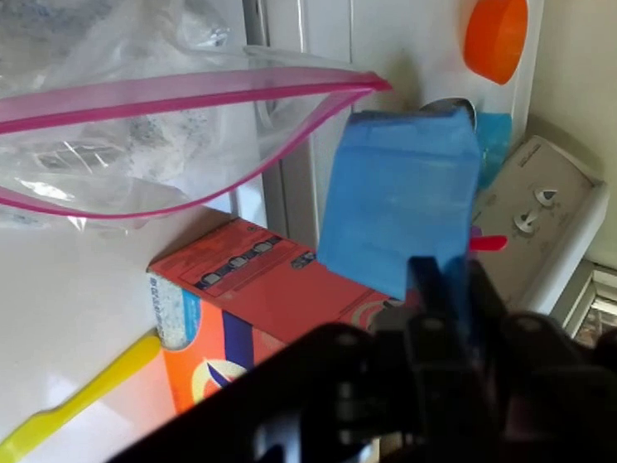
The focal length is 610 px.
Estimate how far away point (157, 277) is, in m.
0.458
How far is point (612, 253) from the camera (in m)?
1.248
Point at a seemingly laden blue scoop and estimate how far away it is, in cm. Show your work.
Position in the image: (405, 191)
Edge pixels: (385, 294), (417, 110)
Size in the image = sqrt((417 - 385)**2 + (294 - 110)**2) = 187 px
Actual size ~ 5.7 cm
Distance = focal length * actual size / size in the image = 610 * 5.7 / 187 = 18.6 cm
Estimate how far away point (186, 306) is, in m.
0.447
